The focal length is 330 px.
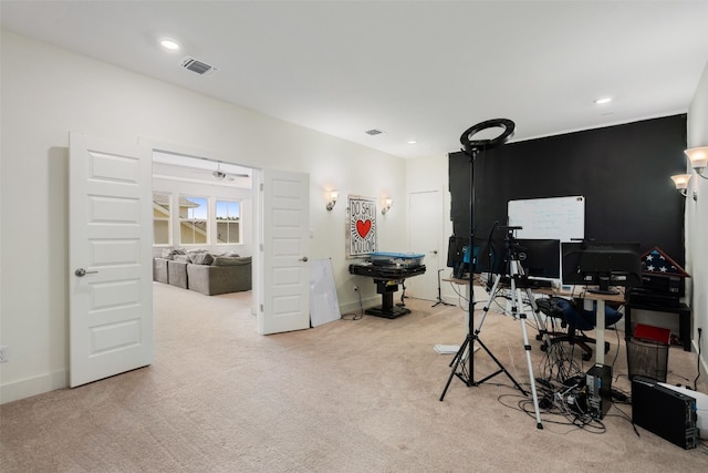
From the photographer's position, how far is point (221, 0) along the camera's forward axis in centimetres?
216

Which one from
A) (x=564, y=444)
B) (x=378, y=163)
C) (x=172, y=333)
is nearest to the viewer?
(x=564, y=444)

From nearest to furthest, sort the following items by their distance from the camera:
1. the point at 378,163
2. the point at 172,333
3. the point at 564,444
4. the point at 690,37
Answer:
the point at 564,444, the point at 690,37, the point at 172,333, the point at 378,163

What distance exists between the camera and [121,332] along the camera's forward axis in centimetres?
300

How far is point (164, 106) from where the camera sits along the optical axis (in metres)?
3.34

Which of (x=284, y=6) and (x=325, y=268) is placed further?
(x=325, y=268)

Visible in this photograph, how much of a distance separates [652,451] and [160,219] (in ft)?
31.6

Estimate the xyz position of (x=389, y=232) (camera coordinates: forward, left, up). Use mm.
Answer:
(6289, -675, 83)

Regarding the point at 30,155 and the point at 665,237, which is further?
the point at 665,237

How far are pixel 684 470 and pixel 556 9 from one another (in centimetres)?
283

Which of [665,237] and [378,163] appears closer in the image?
[665,237]

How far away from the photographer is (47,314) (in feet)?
8.86

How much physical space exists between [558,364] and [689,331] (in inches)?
73.6

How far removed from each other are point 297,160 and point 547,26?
10.4 feet

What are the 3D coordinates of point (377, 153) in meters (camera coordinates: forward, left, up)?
(6.00, -0.43, 1.49)

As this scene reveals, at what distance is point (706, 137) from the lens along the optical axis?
9.84 feet

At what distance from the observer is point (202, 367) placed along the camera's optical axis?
3.22m

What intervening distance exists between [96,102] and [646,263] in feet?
20.1

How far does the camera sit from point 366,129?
189 inches

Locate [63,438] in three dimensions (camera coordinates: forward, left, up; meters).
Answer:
(2.10, 1.82, -1.26)

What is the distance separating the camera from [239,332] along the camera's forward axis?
4297 mm

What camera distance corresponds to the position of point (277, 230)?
14.1 ft

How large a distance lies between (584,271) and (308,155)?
142 inches
